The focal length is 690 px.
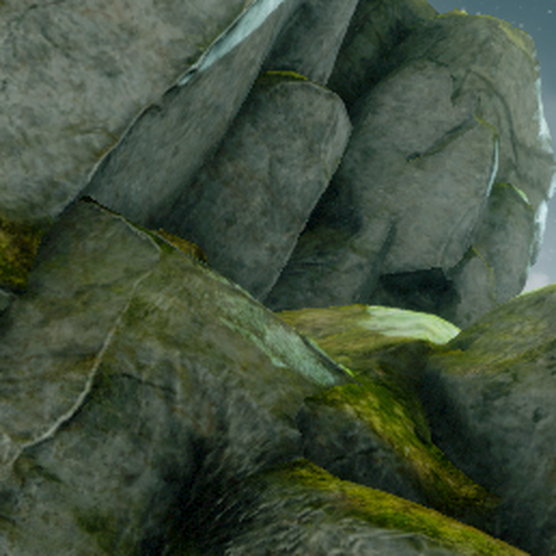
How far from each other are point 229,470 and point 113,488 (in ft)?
3.09

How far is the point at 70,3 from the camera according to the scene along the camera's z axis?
671 cm

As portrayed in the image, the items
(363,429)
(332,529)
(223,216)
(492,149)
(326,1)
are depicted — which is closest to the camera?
(332,529)

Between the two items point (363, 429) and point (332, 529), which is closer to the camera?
point (332, 529)

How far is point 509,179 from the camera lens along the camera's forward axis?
13.6 meters

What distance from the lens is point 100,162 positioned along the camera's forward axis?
256 inches

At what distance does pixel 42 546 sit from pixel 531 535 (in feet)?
10.5

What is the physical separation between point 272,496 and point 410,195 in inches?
322

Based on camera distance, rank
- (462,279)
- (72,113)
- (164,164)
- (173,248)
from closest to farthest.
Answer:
(173,248) → (72,113) → (164,164) → (462,279)

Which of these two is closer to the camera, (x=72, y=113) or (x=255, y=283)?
(x=72, y=113)

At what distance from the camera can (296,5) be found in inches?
390

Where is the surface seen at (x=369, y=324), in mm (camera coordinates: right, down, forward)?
(967, 557, 8073)

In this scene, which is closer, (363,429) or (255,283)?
(363,429)

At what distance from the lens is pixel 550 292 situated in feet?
22.0

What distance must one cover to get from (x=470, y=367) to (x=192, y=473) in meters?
2.62

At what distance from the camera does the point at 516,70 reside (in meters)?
13.6

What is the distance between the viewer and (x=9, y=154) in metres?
6.18

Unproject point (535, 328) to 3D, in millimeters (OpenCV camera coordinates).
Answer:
(2098, 463, 6281)

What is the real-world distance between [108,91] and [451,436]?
446cm

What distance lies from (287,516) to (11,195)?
377 cm

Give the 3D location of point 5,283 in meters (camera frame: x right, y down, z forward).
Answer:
(-2.17, 0.05, 5.20)

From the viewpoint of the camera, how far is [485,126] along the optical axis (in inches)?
509

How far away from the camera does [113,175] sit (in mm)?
6909
